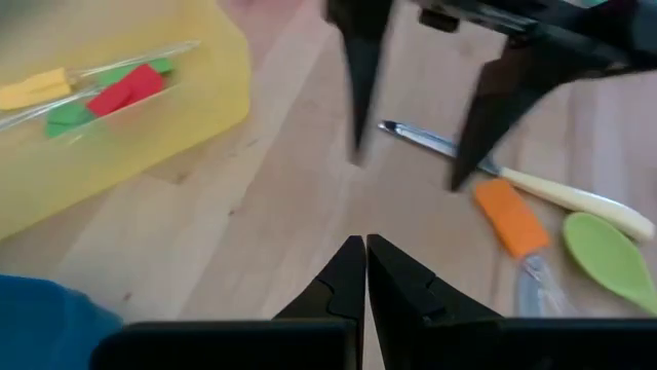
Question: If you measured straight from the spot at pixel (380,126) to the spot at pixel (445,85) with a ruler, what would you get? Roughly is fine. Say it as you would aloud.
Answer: eight centimetres

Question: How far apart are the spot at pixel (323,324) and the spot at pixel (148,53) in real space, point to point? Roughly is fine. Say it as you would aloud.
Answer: thirty-six centimetres

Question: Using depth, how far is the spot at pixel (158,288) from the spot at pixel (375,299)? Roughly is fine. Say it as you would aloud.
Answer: eighteen centimetres

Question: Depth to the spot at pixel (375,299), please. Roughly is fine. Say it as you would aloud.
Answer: nine centimetres

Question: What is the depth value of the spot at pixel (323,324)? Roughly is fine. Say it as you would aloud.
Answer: four centimetres

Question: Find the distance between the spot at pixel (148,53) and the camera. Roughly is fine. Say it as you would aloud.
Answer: thirty-two centimetres

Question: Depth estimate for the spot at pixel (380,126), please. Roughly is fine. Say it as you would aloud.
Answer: twenty-nine centimetres

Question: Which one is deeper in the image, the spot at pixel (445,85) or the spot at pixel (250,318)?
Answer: the spot at pixel (445,85)

